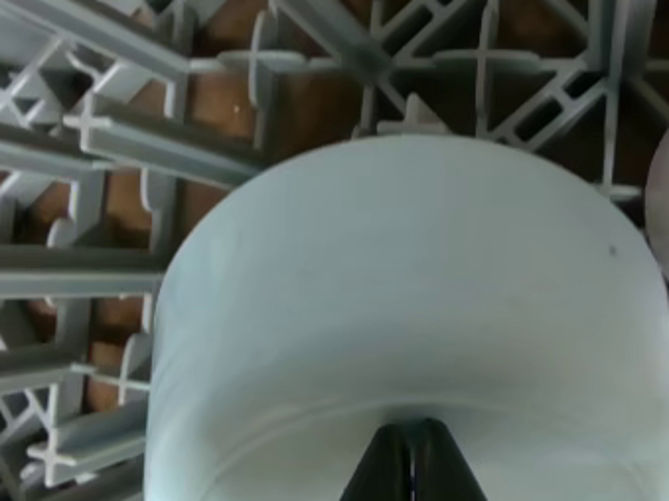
(1) Could you estimate how far the pale cup at (423, 324) is from the camera? In inches, please. A rough figure will do.
Solution: around 4 inches
(2) Say how far the pale cup at (423, 324) is from the point at (174, 340). In inches, please. A rough figure will do.
Solution: around 2 inches
(3) Of the point at (174, 340) and the point at (103, 117), which lies nearer to the camera?
Solution: the point at (174, 340)
(4) Would the point at (660, 38) be more than 12 inches from the camera in this shot? Reply YES or NO.
Solution: NO
(5) The point at (525, 6) is less than 18 inches from camera, true? Reply YES or NO.
Solution: YES
(6) As seen in the photo, which lies farther from the camera: the point at (156, 235) or the point at (216, 350)?
Solution: the point at (156, 235)
(7) For the log: distance between the point at (156, 235) and the point at (216, 350)? In inches, please. A rough figure will do.
Solution: around 5 inches
(8) How far is the point at (371, 324) away from the point at (103, 117)? In inches, please. A rough figure will do.
Solution: around 3 inches
